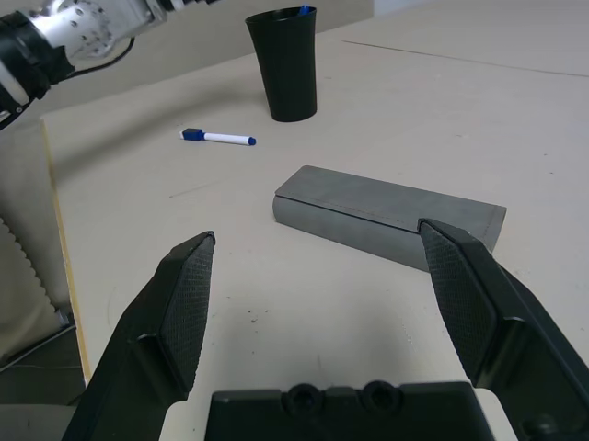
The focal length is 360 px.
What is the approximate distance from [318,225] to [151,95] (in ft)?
1.498

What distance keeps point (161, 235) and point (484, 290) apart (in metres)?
0.253

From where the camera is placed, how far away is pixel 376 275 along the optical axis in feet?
0.758

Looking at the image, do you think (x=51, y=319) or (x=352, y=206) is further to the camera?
(x=51, y=319)

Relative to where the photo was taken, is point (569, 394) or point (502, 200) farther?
point (502, 200)

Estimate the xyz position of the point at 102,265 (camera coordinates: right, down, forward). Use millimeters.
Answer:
(-141, 34, 270)

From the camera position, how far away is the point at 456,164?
31.5 cm

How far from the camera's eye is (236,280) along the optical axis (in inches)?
9.52

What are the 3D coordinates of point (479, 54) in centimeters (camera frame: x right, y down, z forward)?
(27.9, -24.5, 52.8)

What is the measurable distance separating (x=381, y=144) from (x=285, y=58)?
13.8 centimetres

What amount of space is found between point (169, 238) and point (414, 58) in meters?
0.471

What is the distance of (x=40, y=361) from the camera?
0.988 m

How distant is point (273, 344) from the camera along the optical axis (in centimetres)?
20.1

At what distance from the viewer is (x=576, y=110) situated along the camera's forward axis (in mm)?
367

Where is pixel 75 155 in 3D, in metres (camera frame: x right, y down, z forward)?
(-0.258, -0.078, 0.432)

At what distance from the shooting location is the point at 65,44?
31.7 cm

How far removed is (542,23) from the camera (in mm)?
617

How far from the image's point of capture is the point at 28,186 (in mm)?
932

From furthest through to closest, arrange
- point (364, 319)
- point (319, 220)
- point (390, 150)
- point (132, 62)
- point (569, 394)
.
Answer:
point (132, 62) → point (390, 150) → point (319, 220) → point (364, 319) → point (569, 394)

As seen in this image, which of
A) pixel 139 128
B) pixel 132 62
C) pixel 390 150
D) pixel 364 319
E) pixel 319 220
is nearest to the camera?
pixel 364 319

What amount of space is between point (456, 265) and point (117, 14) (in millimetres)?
372

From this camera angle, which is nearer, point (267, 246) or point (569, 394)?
point (569, 394)

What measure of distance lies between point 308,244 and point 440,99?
0.282m
